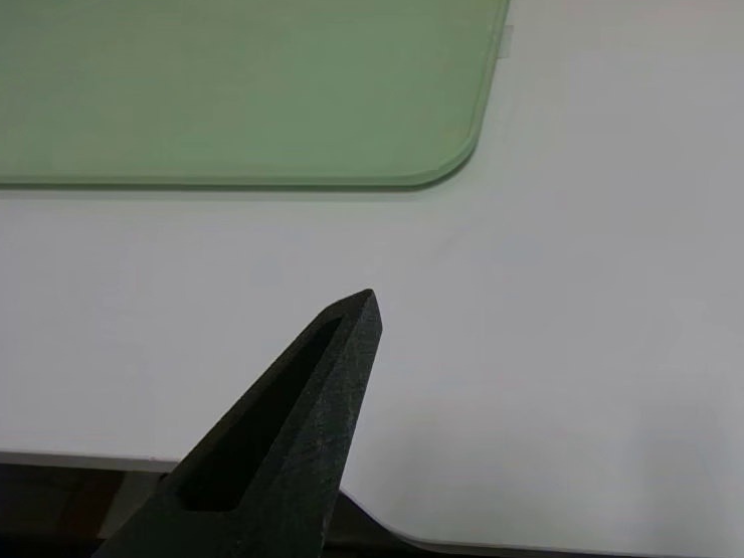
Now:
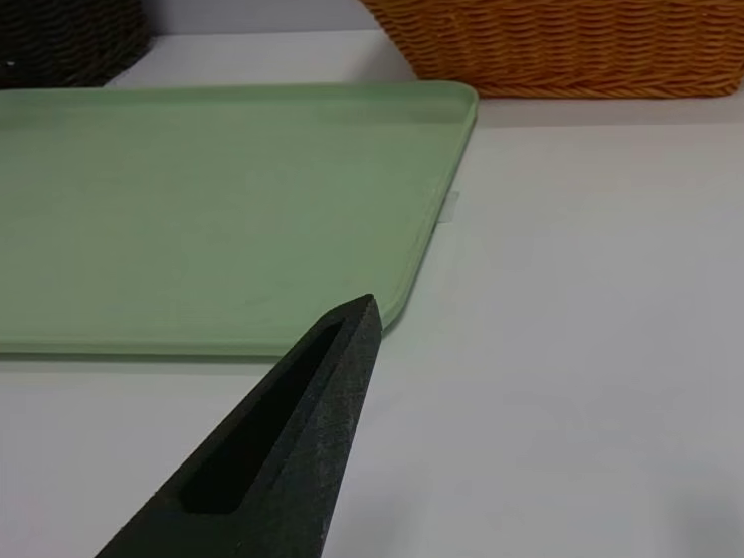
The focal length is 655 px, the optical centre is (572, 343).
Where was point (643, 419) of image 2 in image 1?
[678, 239]
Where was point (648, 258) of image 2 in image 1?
[687, 95]
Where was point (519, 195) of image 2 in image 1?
[569, 29]
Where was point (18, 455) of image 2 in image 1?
[196, 268]
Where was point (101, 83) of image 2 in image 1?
out of view
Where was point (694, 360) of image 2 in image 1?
[721, 190]
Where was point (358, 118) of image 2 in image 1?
out of view
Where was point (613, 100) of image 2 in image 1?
out of view
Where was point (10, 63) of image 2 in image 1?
out of view
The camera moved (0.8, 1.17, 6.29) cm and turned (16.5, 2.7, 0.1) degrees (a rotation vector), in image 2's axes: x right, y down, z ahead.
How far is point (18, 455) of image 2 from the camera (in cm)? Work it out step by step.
Match in image 1: (196, 268)
Lens distortion: small
With the camera's turn undone = (196, 268) rotated by (-16.5, -2.7, -0.1) degrees = (150, 459)
Shift in x = 150 - 18 = 132 px
Pixels from centre = 150 - 572 = -422 px
Depth = (focal length * move right - pixels from centre * move ahead) / shift = (655 * 0.8 - (-422) * 6.29) / 132 = (524 - (-2654.38)) / 132 = 3178.38 / 132 = 24.1 cm
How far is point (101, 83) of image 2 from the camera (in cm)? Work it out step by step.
Match in image 1: out of view, so can't triangulate
Depth by eye ≈ 50.3 cm
